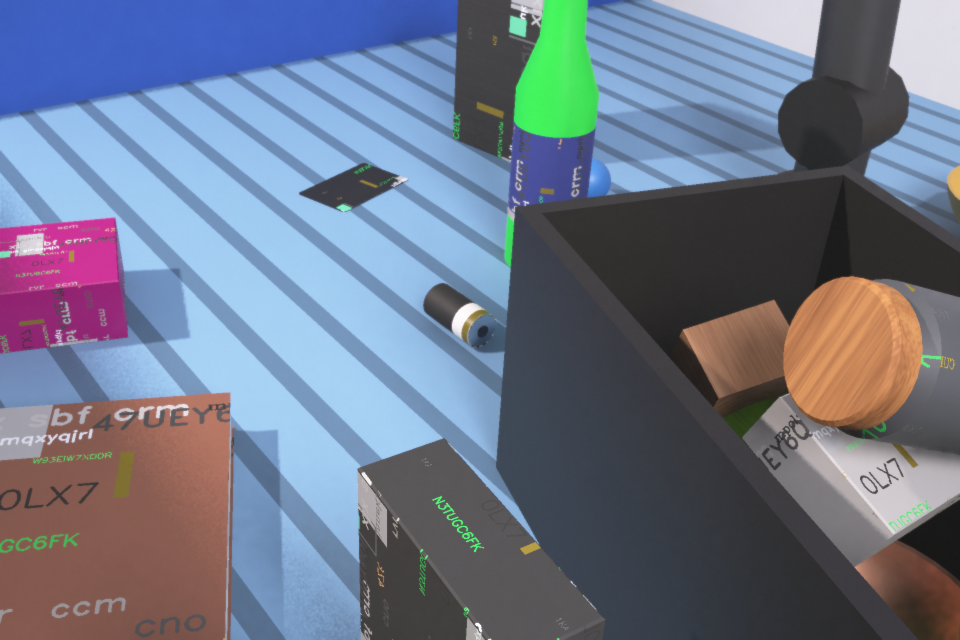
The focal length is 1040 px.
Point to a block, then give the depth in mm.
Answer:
(735,357), 473 mm

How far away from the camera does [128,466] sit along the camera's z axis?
21.80 inches

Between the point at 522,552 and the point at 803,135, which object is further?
the point at 803,135

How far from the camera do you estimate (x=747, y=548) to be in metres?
0.357

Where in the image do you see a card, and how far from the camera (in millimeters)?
(353, 187), 910 millimeters

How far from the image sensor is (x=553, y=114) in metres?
0.724

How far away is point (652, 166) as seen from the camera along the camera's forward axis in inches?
38.61

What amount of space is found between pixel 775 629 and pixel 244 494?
0.326 meters

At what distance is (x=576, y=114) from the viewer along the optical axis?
2.384ft

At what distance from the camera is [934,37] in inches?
45.18

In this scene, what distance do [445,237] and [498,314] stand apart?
0.121m

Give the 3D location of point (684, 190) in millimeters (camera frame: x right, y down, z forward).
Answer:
(107, -68, 541)

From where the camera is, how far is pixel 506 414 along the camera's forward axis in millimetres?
576

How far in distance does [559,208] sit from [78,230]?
38.6 centimetres

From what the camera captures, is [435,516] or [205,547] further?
[205,547]

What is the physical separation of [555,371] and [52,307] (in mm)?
360

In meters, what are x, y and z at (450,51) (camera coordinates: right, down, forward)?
(-0.035, -0.319, 1.233)

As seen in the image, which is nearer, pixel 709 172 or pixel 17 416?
pixel 17 416

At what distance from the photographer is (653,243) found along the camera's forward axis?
546mm
